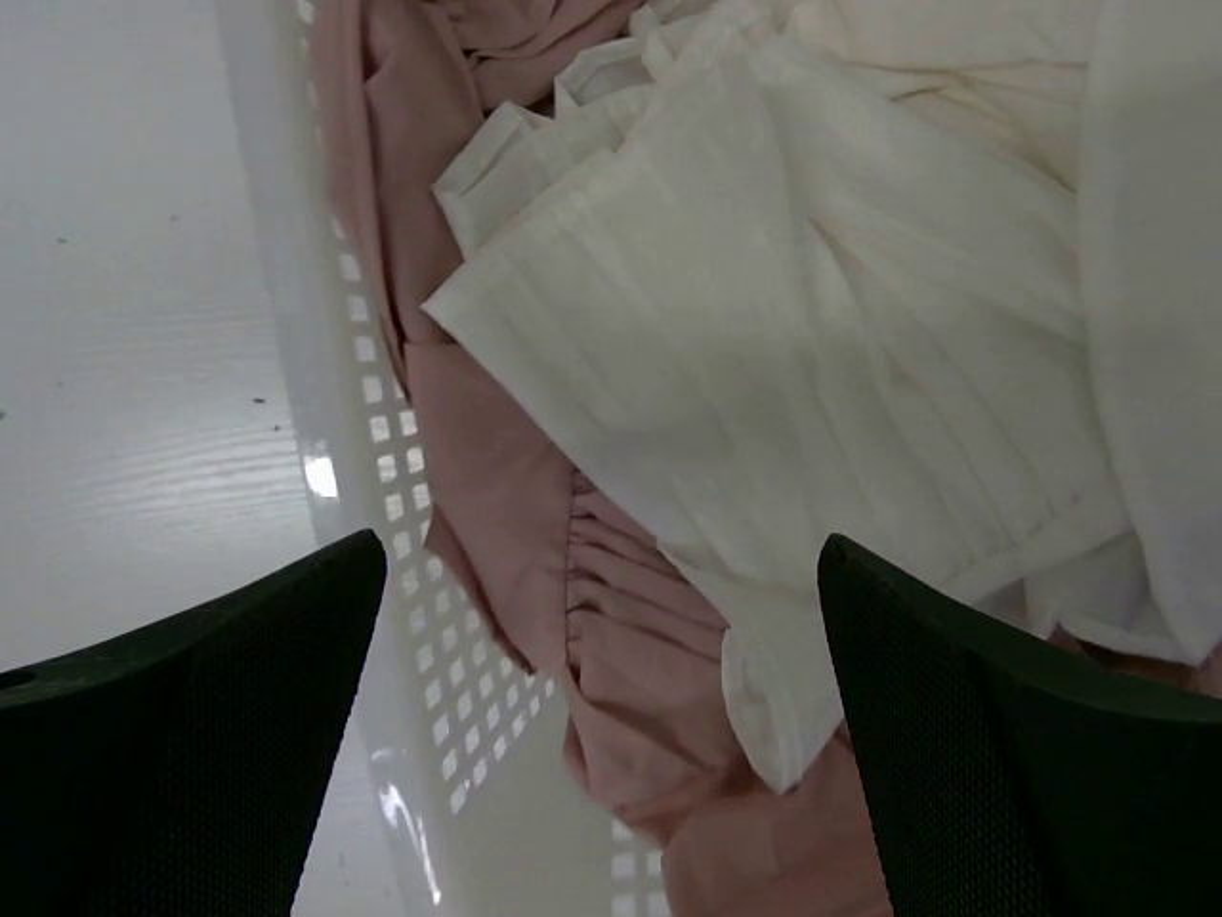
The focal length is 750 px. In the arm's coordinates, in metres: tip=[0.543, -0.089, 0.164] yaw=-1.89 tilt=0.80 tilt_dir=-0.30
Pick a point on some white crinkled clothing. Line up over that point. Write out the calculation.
White crinkled clothing: at (821, 325)
Where the gripper would land: (613, 507)
Error right in the image ≈ 0.055 m
Error up in the image ≈ 0.049 m
Image right, in the arm's axes = (cos(yaw), sin(yaw)) = (cos(-1.89), sin(-1.89)) = (-0.314, -0.949)
Image up, in the arm's axes = (-sin(yaw), cos(yaw)) = (0.949, -0.314)
Move = error right · image right + error up · image up = 0.055 · (-0.314, -0.949) + 0.049 · (0.949, -0.314) = (0.029, -0.068) m
New position = tip + move = (0.543, -0.089) + (0.029, -0.068) = (0.572, -0.157) m
Length of the move = √(0.029² + (-0.068)²) = 0.074 m
Lined up already (within 0.02 m)? 0.074 ≥ 0.02, so no
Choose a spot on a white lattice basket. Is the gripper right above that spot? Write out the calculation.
White lattice basket: at (365, 440)
Where the gripper would land: (613, 507)
Error right in the image ≈ -0.060 m
Error up in the image ≈ 0.020 m
Image right, in the arm's axes = (cos(yaw), sin(yaw)) = (cos(-1.89), sin(-1.89)) = (-0.314, -0.949)
Image up, in the arm's axes = (-sin(yaw), cos(yaw)) = (0.949, -0.314)
Move = error right · image right + error up · image up = -0.060 · (-0.314, -0.949) + 0.020 · (0.949, -0.314) = (0.038, 0.051) m
New position = tip + move = (0.543, -0.089) + (0.038, 0.051) = (0.581, -0.038) m
Length of the move = √(0.038² + 0.051²) = 0.064 m
Lined up (within 0.02 m)? 0.064 ≥ 0.02, so no
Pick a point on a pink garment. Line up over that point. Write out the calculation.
Pink garment: at (506, 518)
Where the gripper would land: (613, 507)
Error right in the image ≈ -0.030 m
Error up in the image ≈ -0.004 m
Image right, in the arm's axes = (cos(yaw), sin(yaw)) = (cos(-1.89), sin(-1.89)) = (-0.314, -0.949)
Image up, in the arm's axes = (-sin(yaw), cos(yaw)) = (0.949, -0.314)
Move = error right · image right + error up · image up = -0.030 · (-0.314, -0.949) + (-0.004) · (0.949, -0.314) = (0.006, 0.030) m
New position = tip + move = (0.543, -0.089) + (0.006, 0.030) = (0.549, -0.059) m
Length of the move = √(0.006² + 0.030²) = 0.031 m
Lined up already (within 0.02 m)? 0.031 ≥ 0.02, so no
